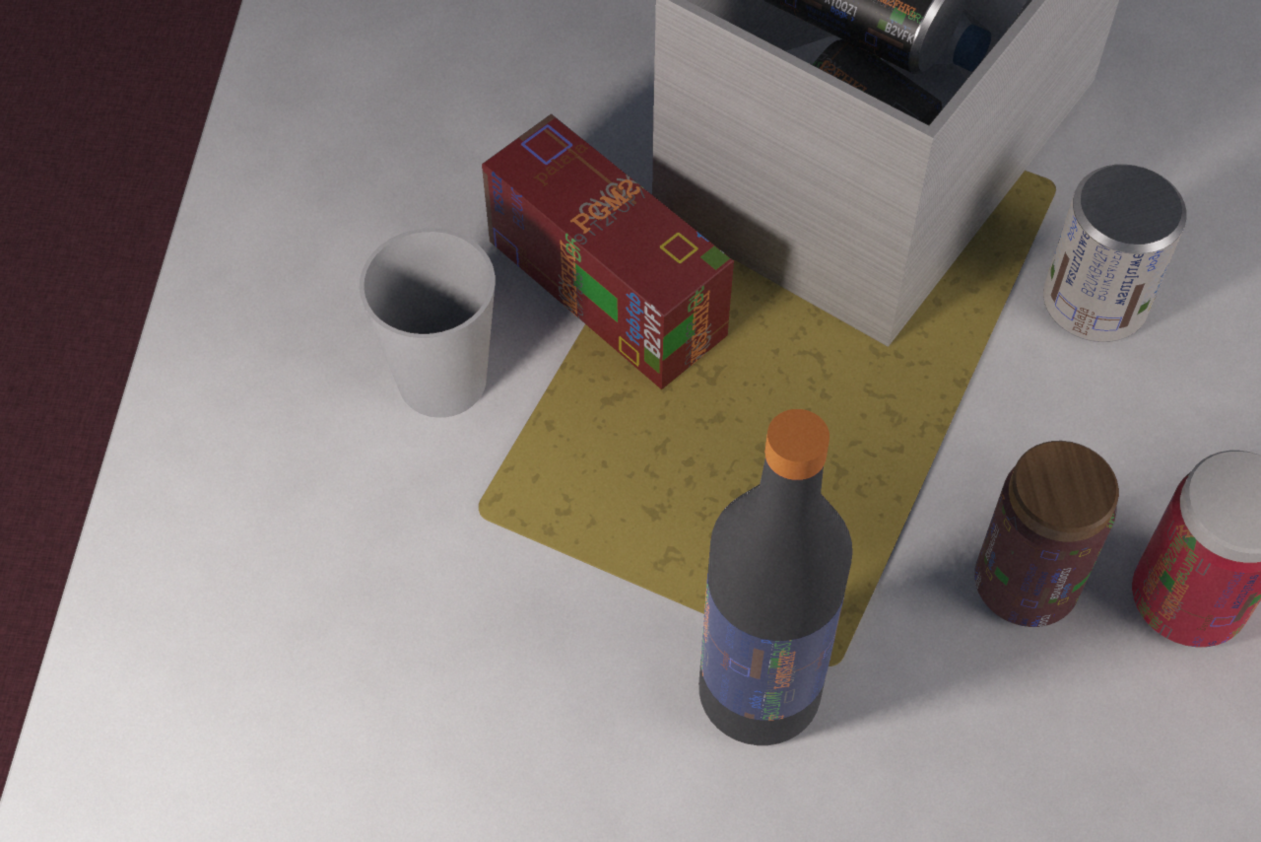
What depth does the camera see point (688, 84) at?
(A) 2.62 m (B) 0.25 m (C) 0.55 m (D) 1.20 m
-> (D)
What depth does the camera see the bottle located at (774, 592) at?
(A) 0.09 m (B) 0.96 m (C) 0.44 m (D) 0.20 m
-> (B)
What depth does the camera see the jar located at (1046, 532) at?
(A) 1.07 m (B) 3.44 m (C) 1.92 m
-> (A)
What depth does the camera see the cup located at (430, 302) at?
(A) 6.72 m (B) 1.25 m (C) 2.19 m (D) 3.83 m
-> (B)
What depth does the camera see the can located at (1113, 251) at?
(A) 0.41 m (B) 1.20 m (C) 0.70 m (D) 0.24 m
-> (B)
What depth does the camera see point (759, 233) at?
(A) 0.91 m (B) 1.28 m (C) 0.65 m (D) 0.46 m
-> (B)
